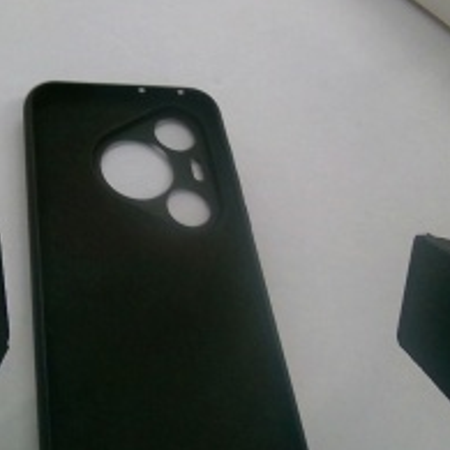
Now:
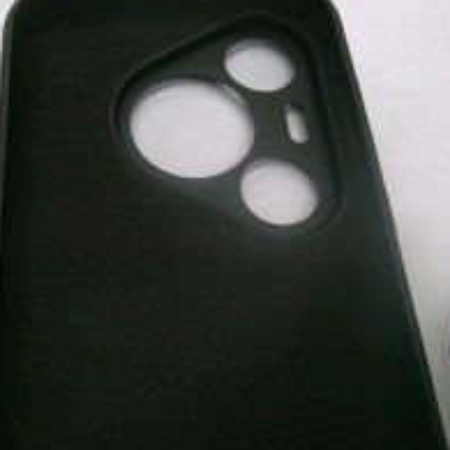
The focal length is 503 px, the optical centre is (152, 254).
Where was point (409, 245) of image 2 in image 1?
[261, 238]
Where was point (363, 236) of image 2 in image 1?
[236, 232]
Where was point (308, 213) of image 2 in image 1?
[205, 220]
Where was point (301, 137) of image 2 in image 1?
[200, 177]
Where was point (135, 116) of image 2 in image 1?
[103, 162]
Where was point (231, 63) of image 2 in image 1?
[158, 132]
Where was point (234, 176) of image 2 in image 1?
[163, 199]
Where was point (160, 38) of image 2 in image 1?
[115, 115]
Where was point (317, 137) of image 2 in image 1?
[209, 178]
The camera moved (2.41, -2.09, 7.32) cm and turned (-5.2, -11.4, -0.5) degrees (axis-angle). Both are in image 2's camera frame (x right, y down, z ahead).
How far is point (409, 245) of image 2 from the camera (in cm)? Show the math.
Same point in image 1: (261, 238)
Lens distortion: small
Corrected for the turn = (261, 238) rotated by (5.2, 11.4, 0.5) degrees = (374, 191)
Parallax in y = 191 − 245 = -54 px
Pixels from centre = 191 − 254 = -63 px
Depth = (focal length × move down − pixels from centre × move ahead) / parallax = (503 × (-2.09) − (-63) × 7.32) / (-54) = (-1051.27 − (-461.16)) / (-54) = -590.11 / (-54) = 10.9 cm
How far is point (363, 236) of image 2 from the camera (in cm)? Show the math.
Same point in image 1: (236, 232)
Lens distortion: small
Corrected for the turn = (236, 232) rotated by (5.2, 11.4, 0.5) degrees = (346, 185)
Parallax in y = 185 − 236 = -51 px
Pixels from centre = 185 − 254 = -69 px
Depth = (focal length × move down − pixels from centre × move ahead) / parallax = (503 × (-2.09) − (-69) × 7.32) / (-51) = (-1051.27 − (-505.08)) / (-51) = -546.19 / (-51) = 10.7 cm
